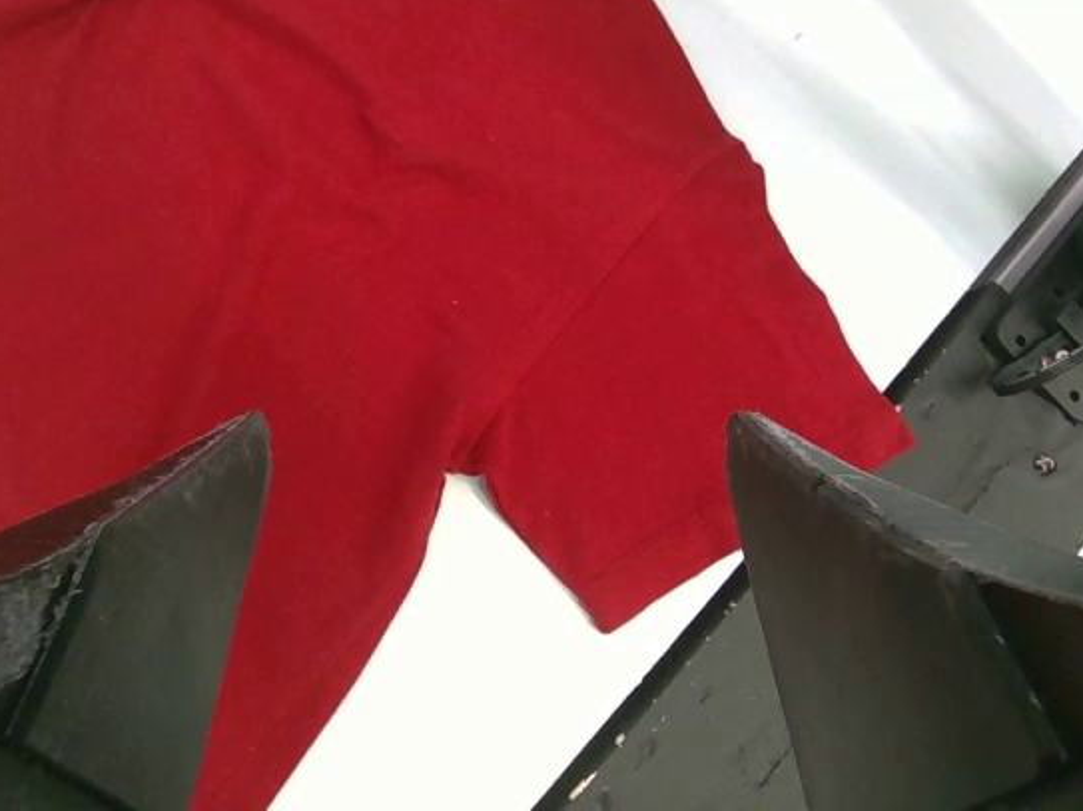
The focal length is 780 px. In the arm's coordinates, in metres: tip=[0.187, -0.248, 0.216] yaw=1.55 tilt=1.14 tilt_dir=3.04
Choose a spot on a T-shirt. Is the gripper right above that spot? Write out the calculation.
T-shirt: at (342, 144)
Spot straight below the gripper: (425, 492)
Offset right in the image ≈ -0.042 m
Offset up in the image ≈ 0.162 m
Image right, in the arm's axes = (cos(yaw), sin(yaw)) = (cos(1.55), sin(1.55)) = (0.021, 1.000)
Image up, in the arm's axes = (-sin(yaw), cos(yaw)) = (-1.000, 0.021)
Move = offset right × image right + offset up × image up = -0.042 × (0.021, 1.000) + 0.162 × (-1.000, 0.021) = (-0.163, -0.039) m
Goal = tip + move = (0.187, -0.248) + (-0.163, -0.039) = (0.024, -0.287) m
Length of the move = √((-0.163)² + (-0.039)²) = 0.168 m
Lined up (within 0.02 m)? 0.168 ≥ 0.02, so no
